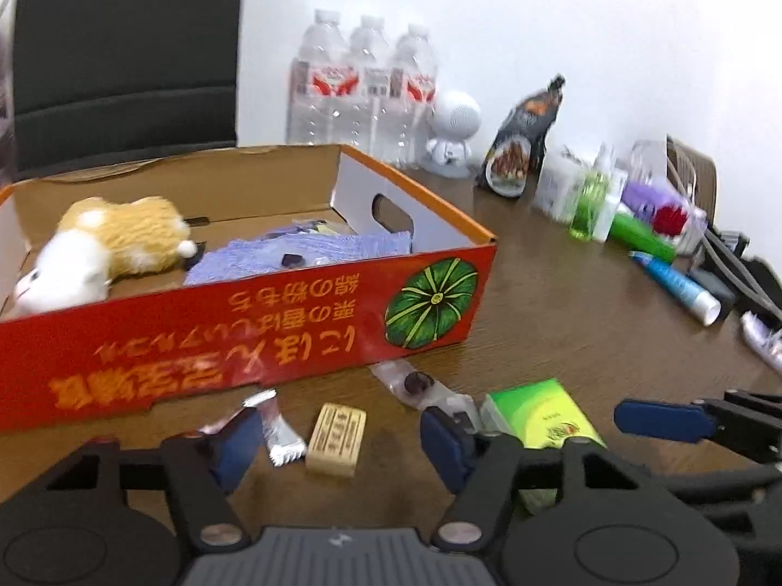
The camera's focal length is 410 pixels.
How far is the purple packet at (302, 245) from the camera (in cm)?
29.6
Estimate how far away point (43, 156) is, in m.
0.326
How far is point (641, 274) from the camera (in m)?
0.393
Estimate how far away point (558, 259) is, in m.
0.389
